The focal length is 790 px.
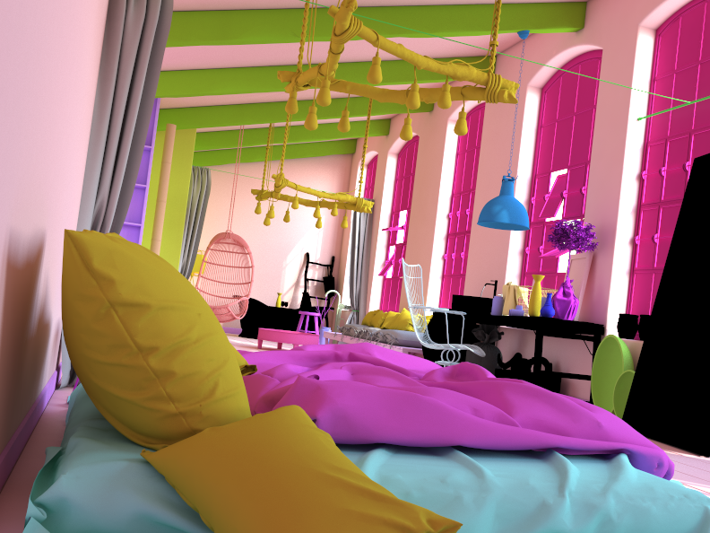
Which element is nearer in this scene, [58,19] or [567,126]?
[58,19]

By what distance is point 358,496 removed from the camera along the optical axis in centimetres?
176

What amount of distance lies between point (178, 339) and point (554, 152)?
741 centimetres

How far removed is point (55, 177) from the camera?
296 cm

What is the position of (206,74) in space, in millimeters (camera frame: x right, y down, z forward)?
(-1664, -2160, 9068)

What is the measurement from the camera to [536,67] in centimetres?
906

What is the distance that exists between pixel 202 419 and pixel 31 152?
0.84 m

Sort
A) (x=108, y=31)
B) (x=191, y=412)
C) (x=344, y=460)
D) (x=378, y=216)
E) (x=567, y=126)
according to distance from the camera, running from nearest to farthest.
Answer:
(x=344, y=460) < (x=191, y=412) < (x=108, y=31) < (x=567, y=126) < (x=378, y=216)

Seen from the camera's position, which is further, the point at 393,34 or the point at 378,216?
the point at 378,216

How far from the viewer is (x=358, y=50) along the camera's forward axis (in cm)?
908

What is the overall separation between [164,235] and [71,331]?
9945 mm

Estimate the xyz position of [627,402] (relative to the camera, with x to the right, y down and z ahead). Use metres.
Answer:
(2.12, 1.06, 6.09)

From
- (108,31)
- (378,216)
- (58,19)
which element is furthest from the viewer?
(378,216)

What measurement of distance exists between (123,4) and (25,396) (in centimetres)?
313

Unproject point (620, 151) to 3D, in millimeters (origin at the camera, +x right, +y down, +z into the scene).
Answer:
(2446, -1059, 7256)

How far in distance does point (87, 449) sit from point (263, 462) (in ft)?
1.83

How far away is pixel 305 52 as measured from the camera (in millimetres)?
8878

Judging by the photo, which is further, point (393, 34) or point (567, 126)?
point (567, 126)

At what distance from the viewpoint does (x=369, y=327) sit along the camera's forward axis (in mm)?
11316

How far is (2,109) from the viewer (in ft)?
5.17

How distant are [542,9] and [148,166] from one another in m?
4.98

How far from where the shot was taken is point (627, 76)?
7310 mm

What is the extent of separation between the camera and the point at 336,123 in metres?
13.7
